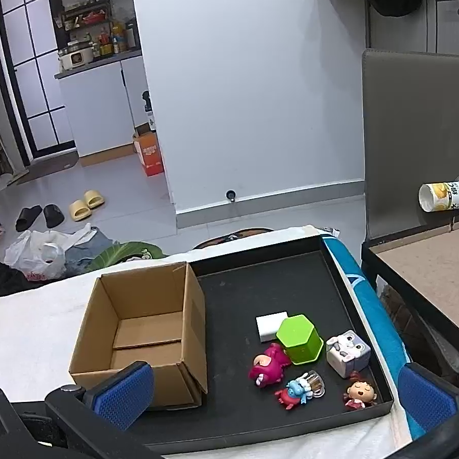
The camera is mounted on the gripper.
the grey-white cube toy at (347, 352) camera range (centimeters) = 48
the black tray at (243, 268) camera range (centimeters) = 69
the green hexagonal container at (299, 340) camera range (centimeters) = 49
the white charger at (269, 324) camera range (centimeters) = 56
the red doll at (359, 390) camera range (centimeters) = 44
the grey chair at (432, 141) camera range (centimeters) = 78
